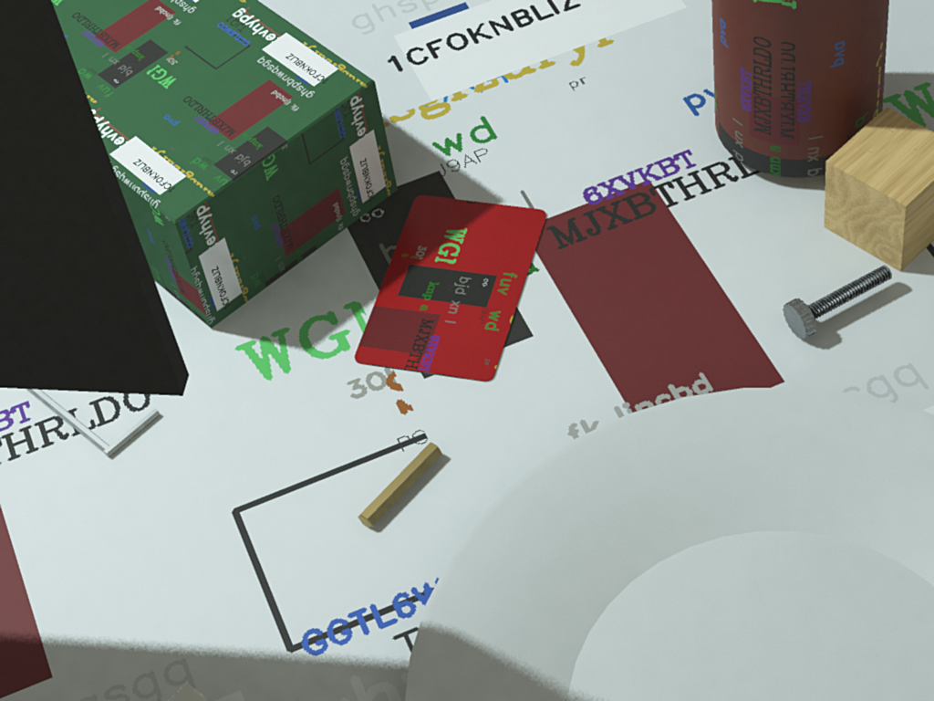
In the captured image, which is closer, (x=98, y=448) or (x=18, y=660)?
(x=18, y=660)

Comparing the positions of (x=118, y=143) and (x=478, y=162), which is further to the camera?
(x=478, y=162)

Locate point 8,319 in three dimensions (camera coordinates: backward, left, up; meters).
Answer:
(-0.567, 0.132, 0.009)

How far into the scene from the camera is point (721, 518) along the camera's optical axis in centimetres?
66.2

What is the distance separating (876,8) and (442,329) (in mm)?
196

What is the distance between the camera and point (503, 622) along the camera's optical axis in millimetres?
639

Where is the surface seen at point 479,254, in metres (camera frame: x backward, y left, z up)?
(-0.757, -0.005, 0.037)

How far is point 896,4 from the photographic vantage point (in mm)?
818

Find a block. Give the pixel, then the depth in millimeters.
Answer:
(884, 189), 706 millimeters

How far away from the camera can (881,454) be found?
661 mm

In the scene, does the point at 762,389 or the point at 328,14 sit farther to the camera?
the point at 328,14

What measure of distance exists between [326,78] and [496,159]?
0.09 meters

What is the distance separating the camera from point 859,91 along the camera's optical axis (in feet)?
2.39

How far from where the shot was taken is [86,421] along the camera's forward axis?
729 millimetres

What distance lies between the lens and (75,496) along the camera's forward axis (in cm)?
70.7

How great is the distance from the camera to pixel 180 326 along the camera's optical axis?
75.3cm

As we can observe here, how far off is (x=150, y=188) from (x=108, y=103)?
0.168 feet

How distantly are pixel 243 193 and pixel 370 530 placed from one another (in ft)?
0.44
